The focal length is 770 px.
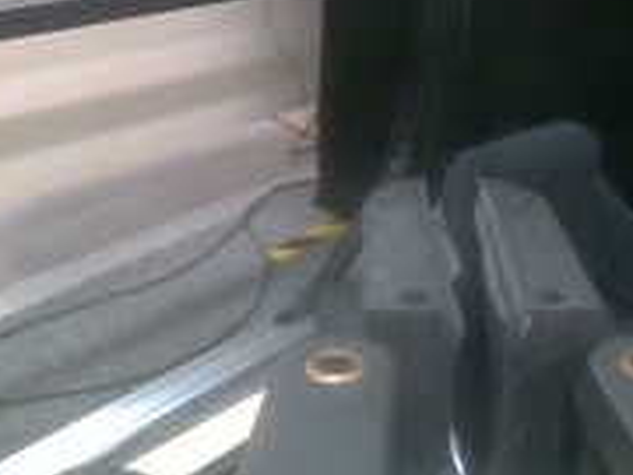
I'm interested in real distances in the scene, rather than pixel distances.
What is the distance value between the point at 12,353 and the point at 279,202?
0.76m

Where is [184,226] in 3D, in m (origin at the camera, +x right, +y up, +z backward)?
(-0.315, 0.028, -1.887)

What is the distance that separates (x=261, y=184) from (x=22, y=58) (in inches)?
31.97

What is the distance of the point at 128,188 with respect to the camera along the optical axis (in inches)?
80.22

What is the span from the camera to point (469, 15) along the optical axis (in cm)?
144.8

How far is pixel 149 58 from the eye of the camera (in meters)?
1.55

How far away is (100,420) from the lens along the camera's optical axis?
128.3 cm

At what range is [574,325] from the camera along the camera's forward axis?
6.6cm

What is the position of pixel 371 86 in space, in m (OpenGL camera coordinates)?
(0.112, 0.306, -1.525)

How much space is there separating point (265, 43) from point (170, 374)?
2.497 ft

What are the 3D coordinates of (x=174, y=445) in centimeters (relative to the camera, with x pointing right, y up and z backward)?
(-8.7, -12.7, -48.7)

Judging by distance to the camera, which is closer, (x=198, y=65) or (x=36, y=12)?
(x=36, y=12)

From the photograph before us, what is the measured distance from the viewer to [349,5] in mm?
1406

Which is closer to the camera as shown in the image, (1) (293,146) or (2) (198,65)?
(2) (198,65)

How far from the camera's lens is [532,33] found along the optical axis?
4.469 feet

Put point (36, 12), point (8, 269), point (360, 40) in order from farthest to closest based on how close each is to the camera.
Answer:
point (8, 269), point (360, 40), point (36, 12)

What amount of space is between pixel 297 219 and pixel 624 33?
3.126 feet

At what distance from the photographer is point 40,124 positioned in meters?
1.46

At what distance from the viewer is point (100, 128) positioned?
1.54 metres

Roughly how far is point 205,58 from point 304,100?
335 millimetres

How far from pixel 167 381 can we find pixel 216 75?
0.68 m

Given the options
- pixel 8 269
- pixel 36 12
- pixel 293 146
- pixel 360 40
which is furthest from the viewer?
pixel 293 146

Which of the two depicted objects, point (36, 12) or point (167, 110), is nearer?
point (36, 12)
